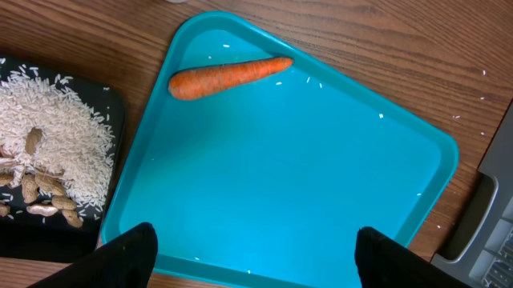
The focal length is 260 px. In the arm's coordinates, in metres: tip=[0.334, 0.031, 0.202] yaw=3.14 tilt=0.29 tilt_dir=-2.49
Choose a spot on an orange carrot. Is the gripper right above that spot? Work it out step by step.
Orange carrot: pixel (195, 83)
Going straight down, the gripper lands at: (213, 124)
Error right in the picture: about -0.018 m
Error up in the picture: about 0.045 m
Picture right, in the arm's axes = (cos(yaw), sin(yaw)) = (cos(3.14), sin(3.14)) = (-1.000, 0.002)
Picture up, in the arm's axes = (-sin(yaw), cos(yaw)) = (-0.002, -1.000)
Move = error right * picture right + error up * picture up = -0.018 * (-1.000, 0.002) + 0.045 * (-0.002, -1.000) = (0.018, -0.045) m
Target = tip + move = (0.334, 0.031) + (0.018, -0.045) = (0.352, -0.014) m
Distance to move = sqrt(0.018^2 + (-0.045)^2) = 0.048 m
Lined up (within 0.02 m)? 0.048 >= 0.02, so no
